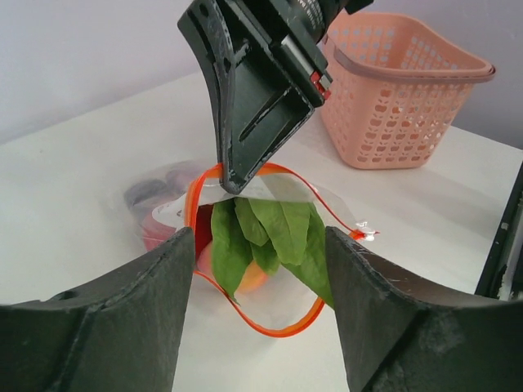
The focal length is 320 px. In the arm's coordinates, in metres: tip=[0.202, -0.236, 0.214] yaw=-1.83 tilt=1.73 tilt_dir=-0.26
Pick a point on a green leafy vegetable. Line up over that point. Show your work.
Green leafy vegetable: pixel (274, 233)
Going straight down, the gripper lands at: (253, 386)
Offset right in the picture ≈ 0.013 m
Offset up in the picture ≈ 0.069 m
Picture right, in the arm's axes = (cos(yaw), sin(yaw)) = (cos(-1.83), sin(-1.83)) = (-0.256, -0.967)
Picture up, in the arm's axes = (-sin(yaw), cos(yaw)) = (0.967, -0.256)
Move = offset right × picture right + offset up × picture up = 0.013 × (-0.256, -0.967) + 0.069 × (0.967, -0.256) = (0.063, -0.030) m
Target = tip + move = (0.202, -0.236) + (0.063, -0.030) = (0.265, -0.266) m
Distance to move = √(0.063² + (-0.030)²) = 0.070 m
Already lined up (within 0.02 m)? 0.070 ≥ 0.02, so no
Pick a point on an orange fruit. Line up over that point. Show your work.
Orange fruit: pixel (255, 278)
Going straight down, the gripper lands at: (253, 386)
Offset right in the picture ≈ 0.000 m
Offset up in the picture ≈ 0.079 m
Picture right, in the arm's axes = (cos(yaw), sin(yaw)) = (cos(-1.83), sin(-1.83)) = (-0.256, -0.967)
Picture up, in the arm's axes = (-sin(yaw), cos(yaw)) = (0.967, -0.256)
Move = offset right × picture right + offset up × picture up = 0.000 × (-0.256, -0.967) + 0.079 × (0.967, -0.256) = (0.076, -0.020) m
Target = tip + move = (0.202, -0.236) + (0.076, -0.020) = (0.278, -0.256) m
Distance to move = √(0.076² + (-0.020)²) = 0.079 m
Already lined up (within 0.02 m)? 0.079 ≥ 0.02, so no
